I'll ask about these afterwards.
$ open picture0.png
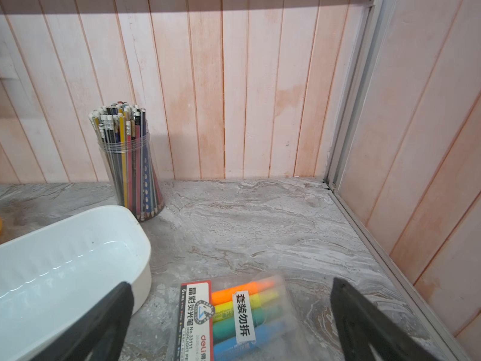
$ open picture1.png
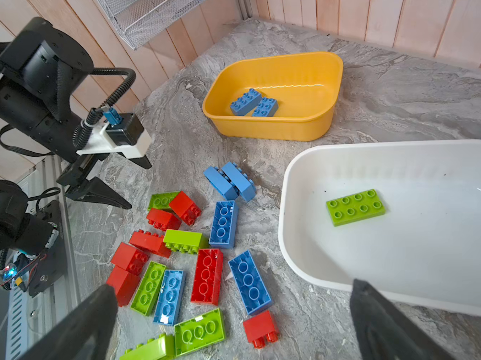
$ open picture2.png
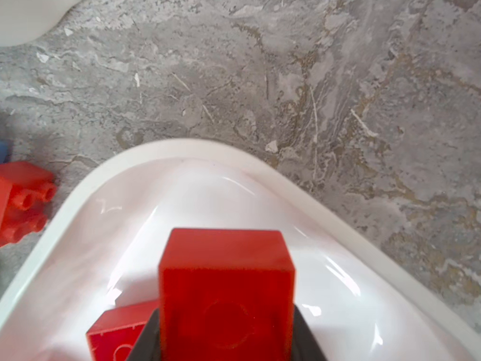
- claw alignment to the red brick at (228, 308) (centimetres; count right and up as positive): [+0.3, +2.2]
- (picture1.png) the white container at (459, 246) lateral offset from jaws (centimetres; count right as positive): +25.2
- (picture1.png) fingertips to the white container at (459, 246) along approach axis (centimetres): 12.7
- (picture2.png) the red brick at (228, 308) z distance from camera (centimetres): 7.4
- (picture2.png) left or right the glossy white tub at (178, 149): left
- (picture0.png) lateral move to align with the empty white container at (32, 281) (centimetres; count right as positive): -26.9
